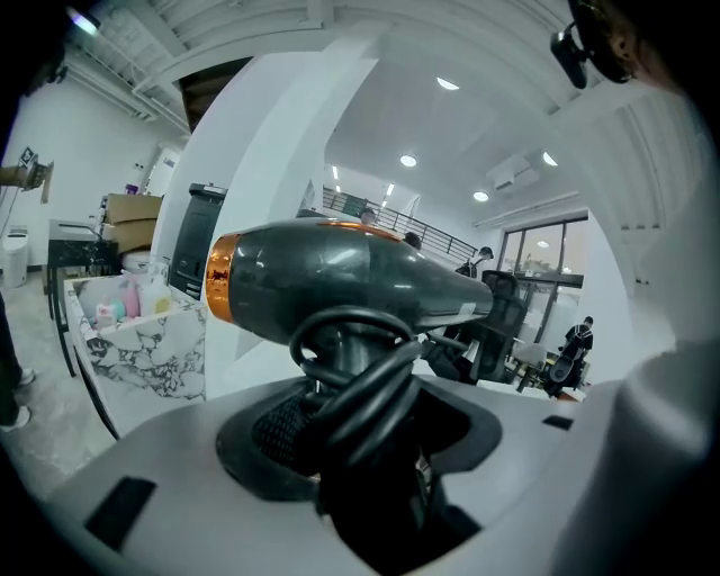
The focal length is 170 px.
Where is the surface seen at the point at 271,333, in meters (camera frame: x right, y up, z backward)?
(-0.056, -0.028, -0.100)

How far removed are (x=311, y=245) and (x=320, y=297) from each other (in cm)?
3.0

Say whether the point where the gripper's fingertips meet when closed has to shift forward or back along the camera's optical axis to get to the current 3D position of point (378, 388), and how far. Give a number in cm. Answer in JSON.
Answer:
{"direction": "back", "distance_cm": 3.3}

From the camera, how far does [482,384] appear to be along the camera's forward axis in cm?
78.0

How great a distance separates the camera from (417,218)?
608.6cm

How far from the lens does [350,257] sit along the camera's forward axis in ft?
0.308

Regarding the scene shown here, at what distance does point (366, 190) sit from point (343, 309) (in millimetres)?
6748

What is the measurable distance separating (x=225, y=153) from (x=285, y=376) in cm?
158.3

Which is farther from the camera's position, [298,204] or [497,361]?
[497,361]

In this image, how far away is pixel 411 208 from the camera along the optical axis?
603.1 cm

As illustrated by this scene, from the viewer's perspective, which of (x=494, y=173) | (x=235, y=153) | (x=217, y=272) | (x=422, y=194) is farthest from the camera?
(x=422, y=194)

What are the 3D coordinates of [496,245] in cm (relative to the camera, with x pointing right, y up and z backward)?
(562.2, 179.9, -573.8)

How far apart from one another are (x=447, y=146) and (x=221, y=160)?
5.728 m

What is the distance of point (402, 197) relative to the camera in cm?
580.2

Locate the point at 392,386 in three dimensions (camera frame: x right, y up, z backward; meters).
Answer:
(0.017, -0.049, -0.079)

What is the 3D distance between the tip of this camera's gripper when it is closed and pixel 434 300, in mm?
64

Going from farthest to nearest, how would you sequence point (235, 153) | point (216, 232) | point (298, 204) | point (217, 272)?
point (235, 153) → point (298, 204) → point (216, 232) → point (217, 272)

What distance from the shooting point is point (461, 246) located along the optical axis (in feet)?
19.950

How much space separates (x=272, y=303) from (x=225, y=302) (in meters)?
0.036

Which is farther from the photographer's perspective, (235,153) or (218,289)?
(235,153)

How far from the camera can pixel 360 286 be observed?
96 mm

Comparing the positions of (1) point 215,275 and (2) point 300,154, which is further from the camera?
(2) point 300,154

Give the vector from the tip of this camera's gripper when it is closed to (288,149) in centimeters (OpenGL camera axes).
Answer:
(-27.8, 59.0, -40.0)

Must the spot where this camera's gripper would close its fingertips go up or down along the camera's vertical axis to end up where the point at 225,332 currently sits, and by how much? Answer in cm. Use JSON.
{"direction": "down", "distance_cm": 12.2}

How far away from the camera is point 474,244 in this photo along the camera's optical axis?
6.056 m

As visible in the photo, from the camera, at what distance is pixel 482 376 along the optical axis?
98.3cm

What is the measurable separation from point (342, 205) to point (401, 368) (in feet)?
20.726
